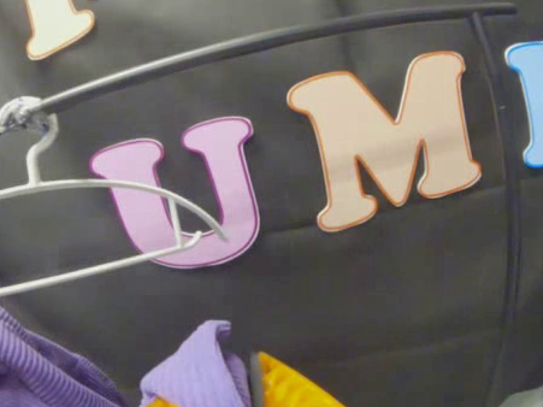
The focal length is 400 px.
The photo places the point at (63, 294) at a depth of 68 cm.
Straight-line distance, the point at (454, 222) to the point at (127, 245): 65 cm.
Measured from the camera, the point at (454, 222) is 70 cm away.
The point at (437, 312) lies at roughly 74 cm from the camera.
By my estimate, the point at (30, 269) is 63 cm from the camera.
